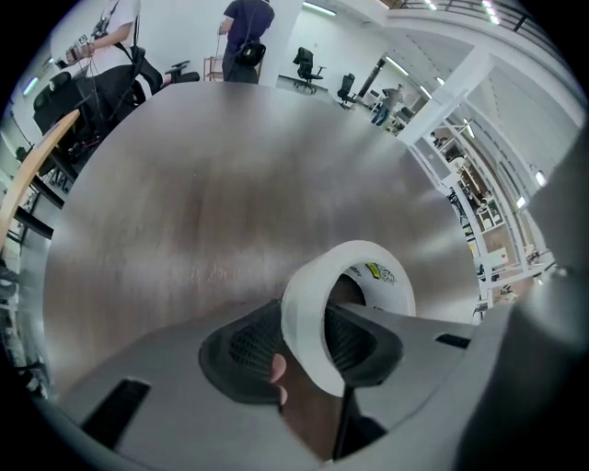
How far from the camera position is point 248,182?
158 mm

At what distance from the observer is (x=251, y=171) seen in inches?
6.53

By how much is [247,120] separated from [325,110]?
28.1 cm

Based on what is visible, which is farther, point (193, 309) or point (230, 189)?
point (230, 189)

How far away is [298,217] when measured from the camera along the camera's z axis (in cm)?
16.0

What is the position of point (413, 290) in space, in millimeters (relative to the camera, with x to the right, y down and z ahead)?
(189, 91, 177)

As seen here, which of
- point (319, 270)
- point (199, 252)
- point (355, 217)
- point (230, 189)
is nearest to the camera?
point (319, 270)

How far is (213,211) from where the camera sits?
13.2 cm

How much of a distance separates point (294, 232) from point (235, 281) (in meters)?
0.08

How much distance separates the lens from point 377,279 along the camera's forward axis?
0.12 meters

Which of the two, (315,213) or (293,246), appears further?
(315,213)

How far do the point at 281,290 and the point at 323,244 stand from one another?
0.07 meters

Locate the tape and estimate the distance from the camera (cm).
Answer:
[317, 286], 8.5 cm

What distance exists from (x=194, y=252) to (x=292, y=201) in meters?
0.12

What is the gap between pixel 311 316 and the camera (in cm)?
7.7

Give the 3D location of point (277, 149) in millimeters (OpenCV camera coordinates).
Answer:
(-30, -132, 197)

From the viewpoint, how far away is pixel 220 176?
0.15 metres

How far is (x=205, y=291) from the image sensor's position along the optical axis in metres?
0.10
